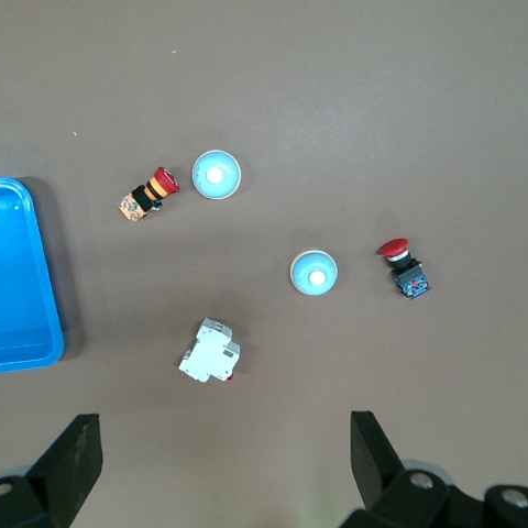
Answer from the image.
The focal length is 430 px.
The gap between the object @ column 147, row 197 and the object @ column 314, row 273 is 179 millimeters.
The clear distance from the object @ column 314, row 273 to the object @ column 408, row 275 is 64 millimeters.
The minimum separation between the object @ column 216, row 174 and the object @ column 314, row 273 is 124 millimeters.
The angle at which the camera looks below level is 78 degrees.
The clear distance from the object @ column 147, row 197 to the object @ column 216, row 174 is 18 millimeters.
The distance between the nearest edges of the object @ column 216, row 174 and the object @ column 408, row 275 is 208 millimeters.
